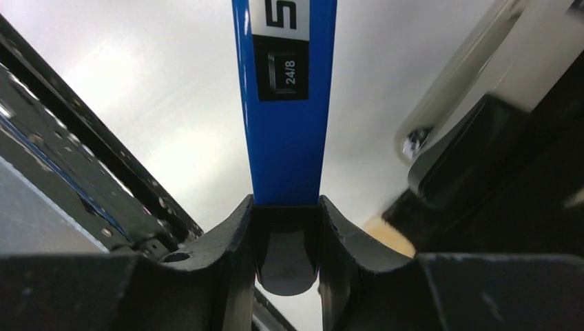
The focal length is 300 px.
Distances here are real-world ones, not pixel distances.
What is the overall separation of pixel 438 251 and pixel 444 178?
88 millimetres

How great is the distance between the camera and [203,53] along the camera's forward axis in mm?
216

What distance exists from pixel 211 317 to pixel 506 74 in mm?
152

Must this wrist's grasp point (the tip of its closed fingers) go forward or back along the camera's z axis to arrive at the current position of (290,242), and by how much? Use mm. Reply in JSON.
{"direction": "back", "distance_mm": 32}

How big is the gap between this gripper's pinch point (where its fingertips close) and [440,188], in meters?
0.082

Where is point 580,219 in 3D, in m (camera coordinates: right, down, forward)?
(0.111, 0.020, 0.113)

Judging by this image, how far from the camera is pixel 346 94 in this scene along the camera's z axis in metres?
0.207

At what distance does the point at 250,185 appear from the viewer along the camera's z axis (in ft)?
0.895

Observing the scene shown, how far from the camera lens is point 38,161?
0.316 metres

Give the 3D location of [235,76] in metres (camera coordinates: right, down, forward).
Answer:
(-0.040, -0.067, 0.219)

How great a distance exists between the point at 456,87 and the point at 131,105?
0.820 ft

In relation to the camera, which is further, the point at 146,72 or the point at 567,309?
the point at 146,72

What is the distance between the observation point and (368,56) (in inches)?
7.51

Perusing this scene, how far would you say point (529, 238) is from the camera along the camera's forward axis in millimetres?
129

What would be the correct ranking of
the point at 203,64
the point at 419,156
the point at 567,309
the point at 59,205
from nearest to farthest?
1. the point at 567,309
2. the point at 419,156
3. the point at 203,64
4. the point at 59,205

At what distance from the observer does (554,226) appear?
12.1 cm

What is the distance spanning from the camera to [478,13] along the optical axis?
16.5 cm

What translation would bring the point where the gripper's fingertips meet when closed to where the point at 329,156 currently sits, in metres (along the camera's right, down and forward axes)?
(0.033, -0.024, 0.087)

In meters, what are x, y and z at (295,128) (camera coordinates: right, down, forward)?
(0.002, -0.011, 0.087)

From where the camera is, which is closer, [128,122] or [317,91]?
[317,91]

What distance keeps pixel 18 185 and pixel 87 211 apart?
0.096 metres

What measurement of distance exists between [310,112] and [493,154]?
0.376ft

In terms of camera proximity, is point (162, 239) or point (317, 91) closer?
point (317, 91)

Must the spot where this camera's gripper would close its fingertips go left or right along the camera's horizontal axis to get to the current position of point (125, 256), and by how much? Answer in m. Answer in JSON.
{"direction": "left", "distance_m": 0.018}

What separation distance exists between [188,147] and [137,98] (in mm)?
58

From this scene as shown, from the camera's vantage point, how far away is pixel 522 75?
0.130 meters

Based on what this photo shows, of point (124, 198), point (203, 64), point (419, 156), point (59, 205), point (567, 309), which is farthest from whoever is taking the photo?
point (59, 205)
